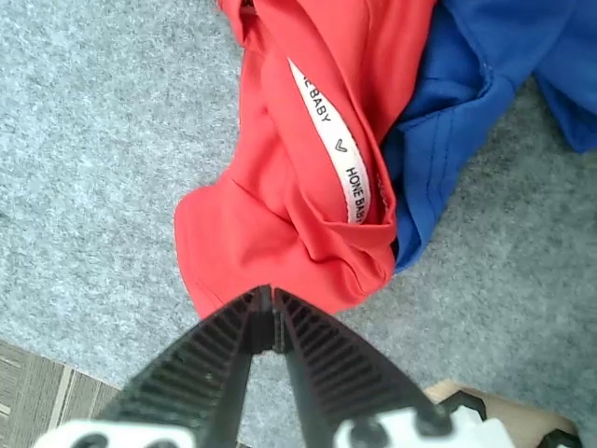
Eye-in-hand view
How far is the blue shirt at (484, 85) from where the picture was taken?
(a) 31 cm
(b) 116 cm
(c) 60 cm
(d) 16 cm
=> d
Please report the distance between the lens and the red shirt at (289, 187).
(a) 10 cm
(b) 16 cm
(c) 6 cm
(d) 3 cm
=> b
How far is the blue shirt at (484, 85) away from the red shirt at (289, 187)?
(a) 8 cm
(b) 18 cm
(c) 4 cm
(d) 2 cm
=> a
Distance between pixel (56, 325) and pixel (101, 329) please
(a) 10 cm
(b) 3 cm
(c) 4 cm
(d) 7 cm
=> b
